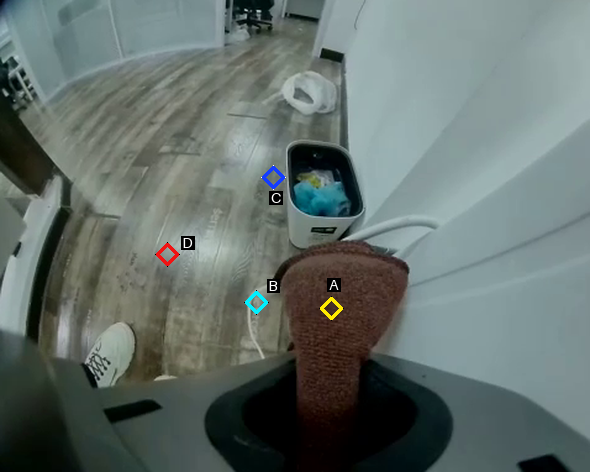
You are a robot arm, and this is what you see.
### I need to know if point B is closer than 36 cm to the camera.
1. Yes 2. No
2

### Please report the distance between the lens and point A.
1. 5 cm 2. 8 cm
2

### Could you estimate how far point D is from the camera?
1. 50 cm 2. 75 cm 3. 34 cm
1

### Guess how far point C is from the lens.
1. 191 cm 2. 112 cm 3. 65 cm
3

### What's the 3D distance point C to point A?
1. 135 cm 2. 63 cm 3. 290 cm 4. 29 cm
2

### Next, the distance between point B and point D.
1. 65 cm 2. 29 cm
2

